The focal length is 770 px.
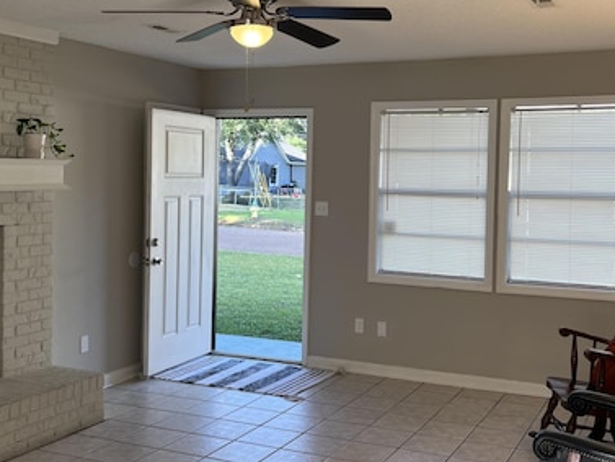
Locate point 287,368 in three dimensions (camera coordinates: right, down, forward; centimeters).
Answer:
(-15, 110, 628)

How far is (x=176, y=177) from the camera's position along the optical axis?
6069mm

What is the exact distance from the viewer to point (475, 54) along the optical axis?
5401 mm

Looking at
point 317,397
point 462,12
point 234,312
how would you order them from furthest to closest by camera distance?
point 234,312
point 317,397
point 462,12

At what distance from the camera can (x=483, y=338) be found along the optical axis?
5650mm

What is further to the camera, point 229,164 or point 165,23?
point 229,164

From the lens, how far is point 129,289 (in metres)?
5.91

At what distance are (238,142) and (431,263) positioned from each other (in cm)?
768

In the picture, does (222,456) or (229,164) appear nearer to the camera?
(222,456)

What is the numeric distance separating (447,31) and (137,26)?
188 cm

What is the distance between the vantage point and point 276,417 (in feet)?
16.6

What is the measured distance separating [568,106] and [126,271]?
3428 millimetres

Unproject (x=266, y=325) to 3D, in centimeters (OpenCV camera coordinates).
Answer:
(-44, 102, 844)

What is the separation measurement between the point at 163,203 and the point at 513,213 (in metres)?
2.61

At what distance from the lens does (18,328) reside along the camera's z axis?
192 inches

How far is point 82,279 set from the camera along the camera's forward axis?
5480 mm

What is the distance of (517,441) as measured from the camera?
15.0 ft

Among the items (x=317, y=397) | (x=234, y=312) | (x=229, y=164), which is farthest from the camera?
(x=229, y=164)

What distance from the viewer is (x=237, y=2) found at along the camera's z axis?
3278mm

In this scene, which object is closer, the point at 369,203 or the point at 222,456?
the point at 222,456

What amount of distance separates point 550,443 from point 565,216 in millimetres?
2872

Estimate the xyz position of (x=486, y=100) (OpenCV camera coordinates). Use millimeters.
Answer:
(1302, -947, 5507)

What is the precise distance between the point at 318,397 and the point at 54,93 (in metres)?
2.73
